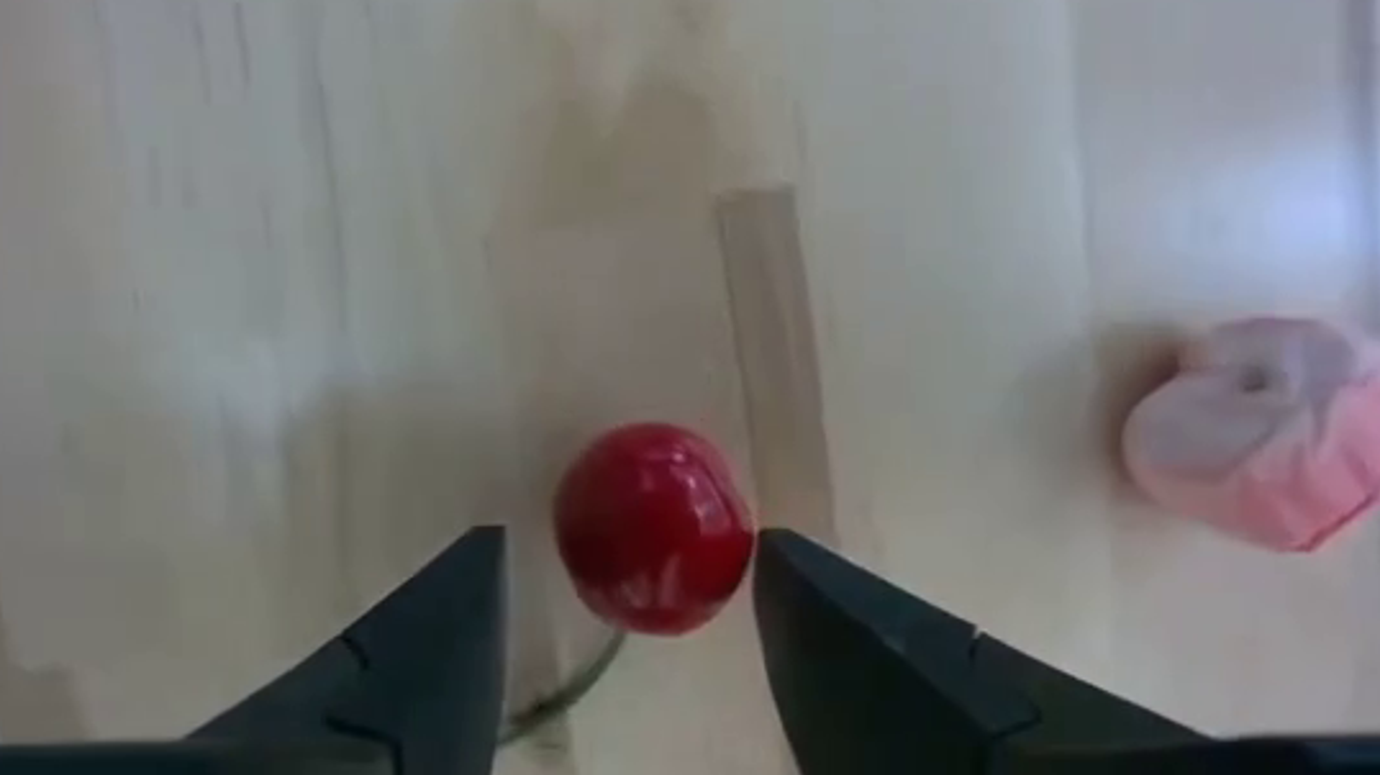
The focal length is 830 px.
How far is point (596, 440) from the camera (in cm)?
11.5
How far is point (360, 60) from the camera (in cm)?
10.7
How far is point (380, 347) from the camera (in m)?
0.11
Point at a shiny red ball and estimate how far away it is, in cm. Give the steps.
Pixel: (655, 527)
Opposite edges: (605, 434), (700, 624)
Apparent size = √((700 - 605)² + (624 - 434)²) = 212 px
Real size ≈ 2.9 cm
Depth = focal length · real size / apparent size = 830 · 2.9 / 212 = 11.4 cm
